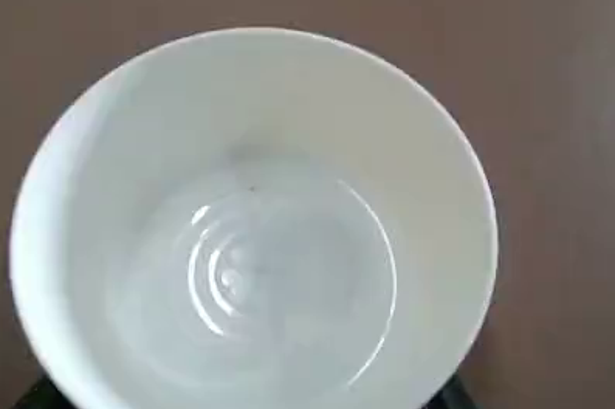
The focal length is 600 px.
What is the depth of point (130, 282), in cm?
17.2
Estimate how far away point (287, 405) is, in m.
0.159
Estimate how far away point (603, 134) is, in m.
0.218
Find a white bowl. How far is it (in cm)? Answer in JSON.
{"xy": [253, 250], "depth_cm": 18.5}
